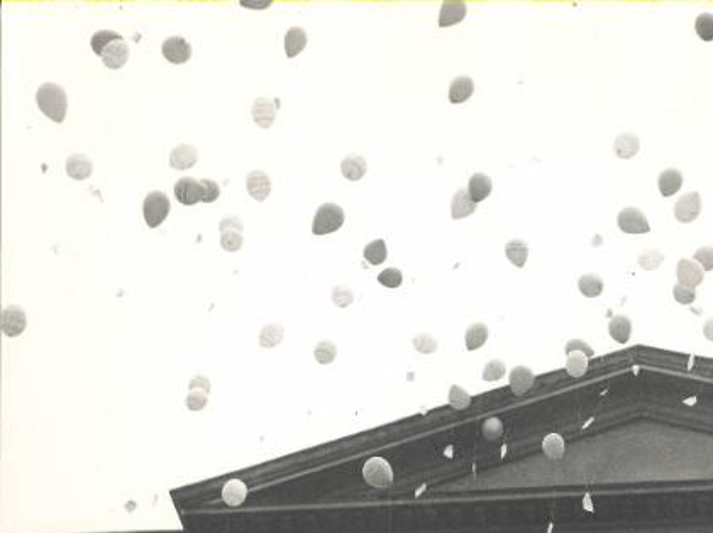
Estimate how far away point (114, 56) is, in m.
12.81
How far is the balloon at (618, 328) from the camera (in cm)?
1428.9
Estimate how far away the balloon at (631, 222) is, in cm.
1400.0
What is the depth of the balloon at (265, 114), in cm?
1311.7
